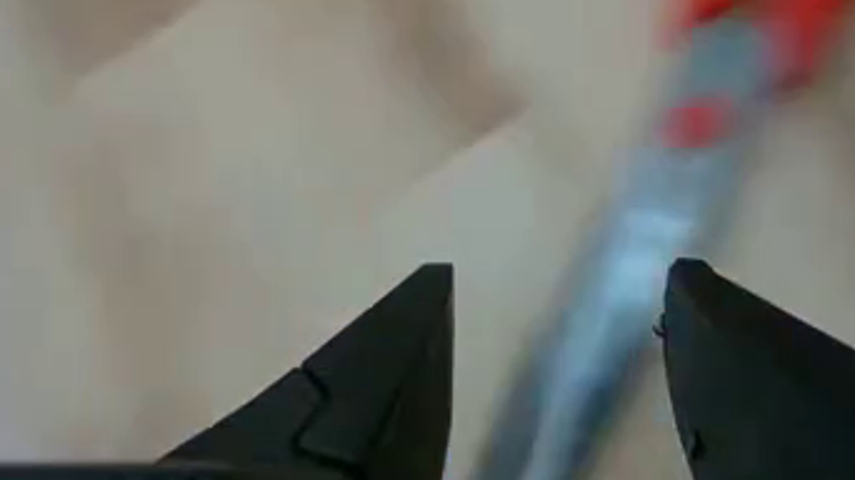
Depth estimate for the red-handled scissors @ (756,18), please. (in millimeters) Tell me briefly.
The distance between the lens and the red-handled scissors @ (756,18) is 162 millimetres.

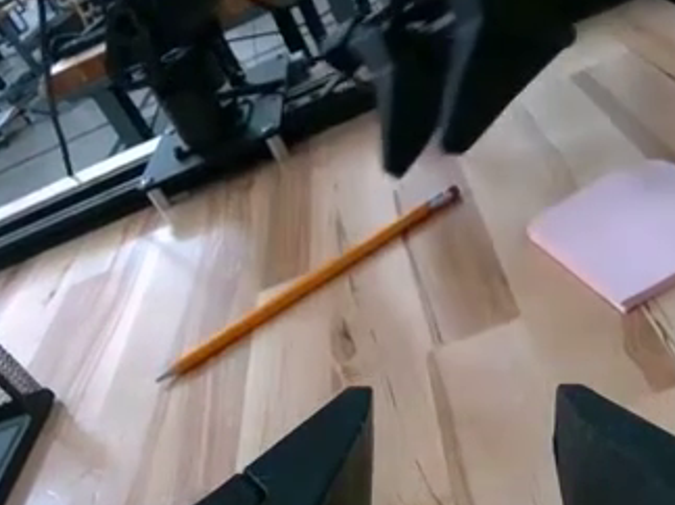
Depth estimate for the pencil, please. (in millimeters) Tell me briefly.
The distance between the lens and the pencil is 390 millimetres.

